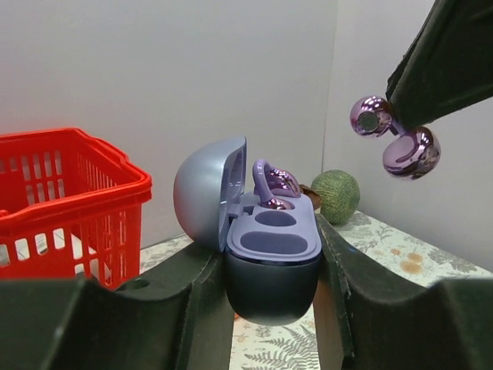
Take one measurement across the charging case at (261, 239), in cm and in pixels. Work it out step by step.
Physical size: about 5.3 cm
Edges: (203, 147), (307, 310)
Size in the image = sqrt((307 - 203)^2 + (310 - 147)^2) = 193 px
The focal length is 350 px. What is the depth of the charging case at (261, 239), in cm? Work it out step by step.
Distance from the camera = focal length * physical size / size in the image = 350 * 5.3 / 193 = 9.6 cm
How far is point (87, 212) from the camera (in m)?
0.350
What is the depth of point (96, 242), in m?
0.382
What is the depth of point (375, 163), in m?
0.869
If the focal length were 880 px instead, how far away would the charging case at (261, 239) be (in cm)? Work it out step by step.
Distance from the camera = focal length * physical size / size in the image = 880 * 5.3 / 193 = 24.2 cm
